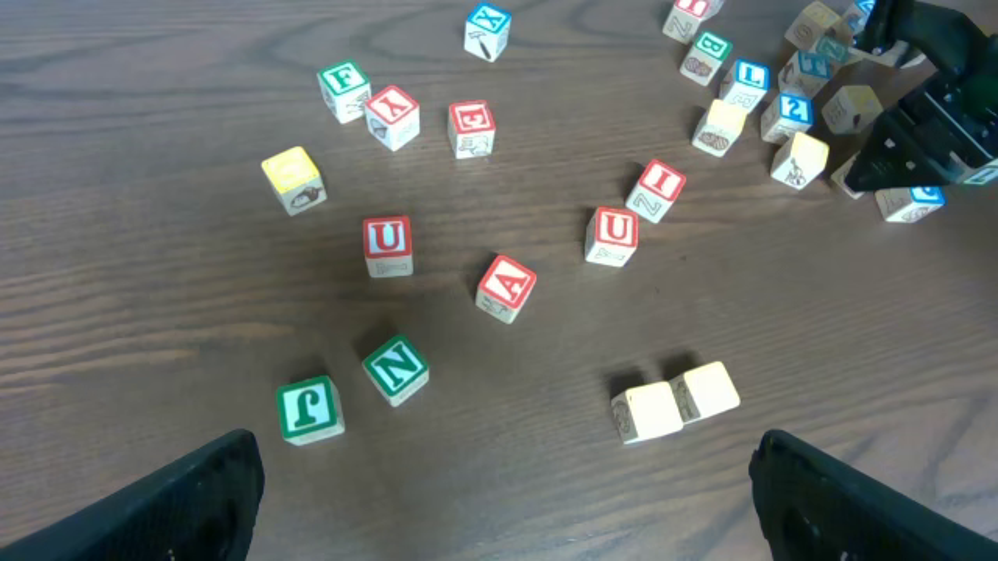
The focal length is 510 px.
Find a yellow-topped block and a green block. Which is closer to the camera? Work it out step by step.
Yellow-topped block: at (289, 169), depth ~ 34.5 cm
Green block: at (396, 366), depth ~ 30.0 cm
Comparison: 30.0 < 34.5
Closer to the camera: green block
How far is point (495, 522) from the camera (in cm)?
30.0
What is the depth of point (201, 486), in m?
0.078
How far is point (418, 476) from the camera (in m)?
0.305
